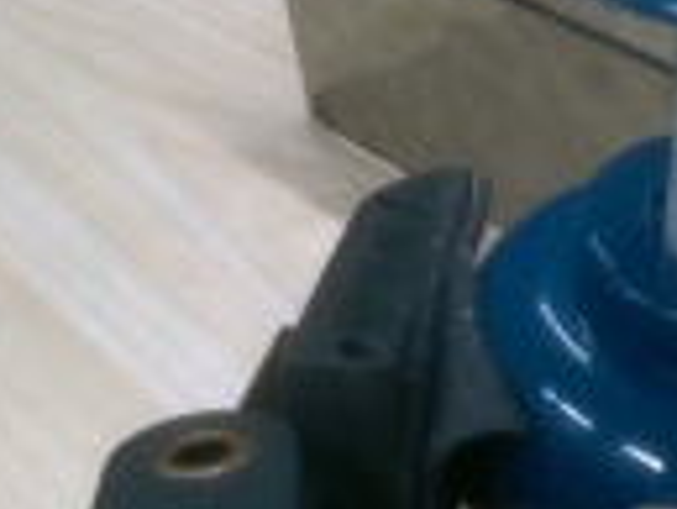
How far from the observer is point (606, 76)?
22.4 cm

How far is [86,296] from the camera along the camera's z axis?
30.3 centimetres

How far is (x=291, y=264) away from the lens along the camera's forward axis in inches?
11.80

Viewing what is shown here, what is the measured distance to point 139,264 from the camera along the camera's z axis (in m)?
0.309

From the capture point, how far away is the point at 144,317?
0.965 ft

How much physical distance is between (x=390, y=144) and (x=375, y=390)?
251 mm

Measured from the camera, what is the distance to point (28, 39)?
1.290 ft

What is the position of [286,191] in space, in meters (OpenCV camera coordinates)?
(-0.013, -0.017, 0.320)

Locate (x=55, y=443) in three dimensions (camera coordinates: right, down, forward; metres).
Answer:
(-0.060, 0.041, 0.271)

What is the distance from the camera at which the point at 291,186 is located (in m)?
0.321

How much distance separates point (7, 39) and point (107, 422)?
0.563ft

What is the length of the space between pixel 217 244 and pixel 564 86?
11.1 centimetres

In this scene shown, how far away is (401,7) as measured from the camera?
0.883 ft

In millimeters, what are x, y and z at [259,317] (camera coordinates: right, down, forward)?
(-17, 15, 288)

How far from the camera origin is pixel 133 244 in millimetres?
314
